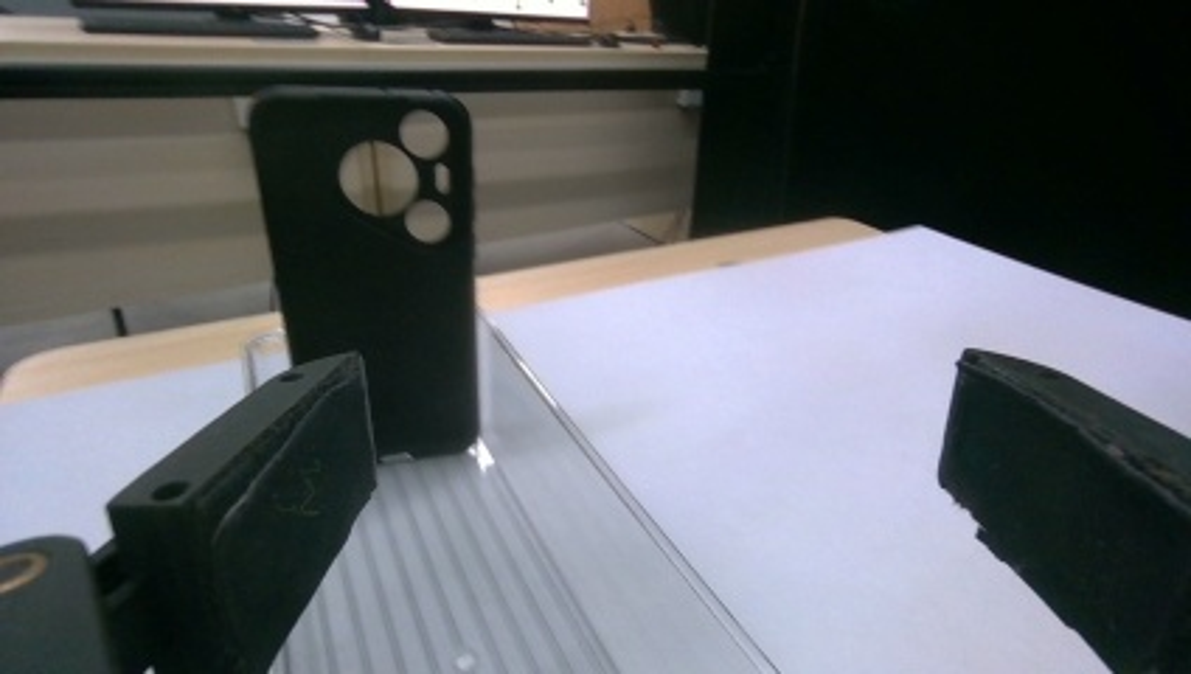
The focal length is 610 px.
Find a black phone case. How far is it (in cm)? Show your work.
Location: (372, 265)
Edge pixels: (274, 273), (473, 269)
Span in pixels = √((473 - 274)² + (273 - 269)²) = 199 px
Real span ≈ 7.8 cm
Depth = focal length × real span / span in pixels = 610 × 7.8 / 199 = 23.9 cm
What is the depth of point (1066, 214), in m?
0.968
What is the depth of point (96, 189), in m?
1.132
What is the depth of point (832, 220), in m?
0.744
